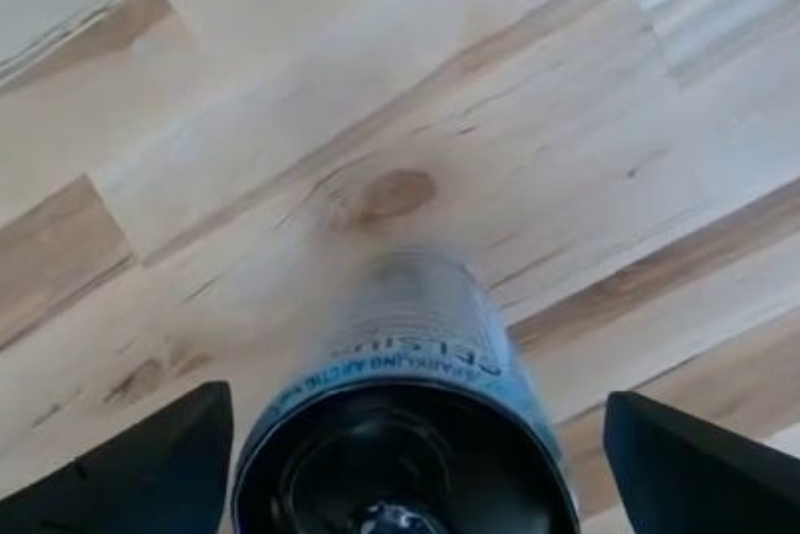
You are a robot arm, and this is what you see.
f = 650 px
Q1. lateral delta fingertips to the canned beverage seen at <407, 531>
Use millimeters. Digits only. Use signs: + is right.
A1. -5

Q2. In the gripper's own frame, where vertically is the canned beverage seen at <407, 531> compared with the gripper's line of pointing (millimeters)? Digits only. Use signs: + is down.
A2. 11

